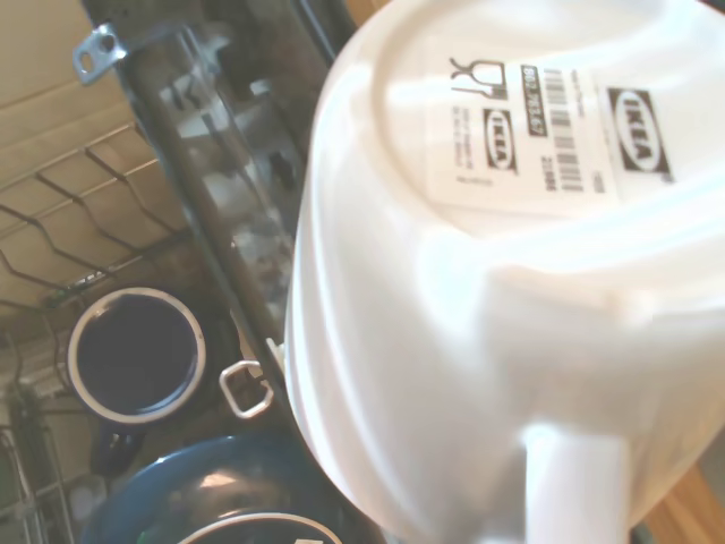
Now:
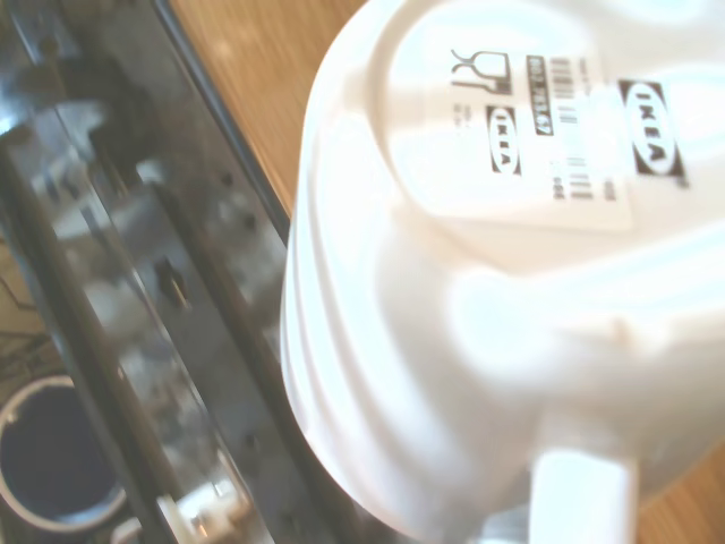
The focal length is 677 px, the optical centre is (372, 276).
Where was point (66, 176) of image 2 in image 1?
[190, 89]
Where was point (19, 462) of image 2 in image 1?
[93, 364]
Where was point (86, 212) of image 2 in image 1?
[206, 118]
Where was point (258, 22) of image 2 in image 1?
out of view
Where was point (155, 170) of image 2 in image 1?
[266, 88]
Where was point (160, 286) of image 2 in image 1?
[274, 173]
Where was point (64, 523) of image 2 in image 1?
[131, 417]
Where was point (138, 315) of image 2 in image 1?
[249, 200]
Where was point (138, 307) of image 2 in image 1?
[249, 194]
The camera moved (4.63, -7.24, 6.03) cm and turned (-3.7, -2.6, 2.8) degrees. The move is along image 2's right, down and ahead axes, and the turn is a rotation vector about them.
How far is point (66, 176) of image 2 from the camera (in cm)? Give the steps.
Match in image 1: (190, 89)
Lens distortion: small
Without the rotation = (190, 89) rotated by (3.7, 2.6, -2.8) degrees = (209, 52)
Parallax in x = 209 − 66 = 143 px
Pixels from centre = 209 − 372 = -163 px
Depth = (focal length × move right − pixels from centre × move ahead) / parallax = (677 × 4.63 − (-163) × 6.03) / 143 = (3134.51 − (-982.89)) / 143 = 4117.4 / 143 = 28.8 cm
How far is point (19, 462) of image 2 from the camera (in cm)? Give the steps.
Match in image 1: (93, 364)
Lens distortion: small
Without the rotation = (93, 364) rotated by (3.7, 2.6, -2.8) degrees = (133, 331)
Parallax in y = 331 − 462 = -131 px
Pixels from centre = 331 − 276 = 55 px
Depth = (focal length × move down − pixels from centre × move ahead) / parallax = (677 × (-7.24) − 55 × 6.03) / (-131) = (-4901.48 − 331.65) / (-131) = -5233.13 / (-131) = 39.9 cm
